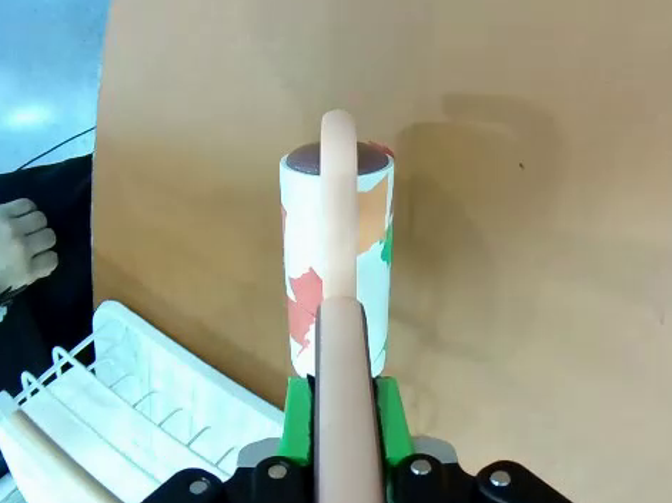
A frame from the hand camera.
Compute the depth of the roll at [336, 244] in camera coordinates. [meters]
0.158
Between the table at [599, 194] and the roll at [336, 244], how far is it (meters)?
0.126
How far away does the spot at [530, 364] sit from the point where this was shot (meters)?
0.260
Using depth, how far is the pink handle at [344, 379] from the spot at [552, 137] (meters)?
0.144
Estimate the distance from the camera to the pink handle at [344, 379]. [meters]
0.128
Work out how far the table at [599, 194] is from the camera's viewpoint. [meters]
0.205
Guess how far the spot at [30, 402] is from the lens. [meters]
0.310
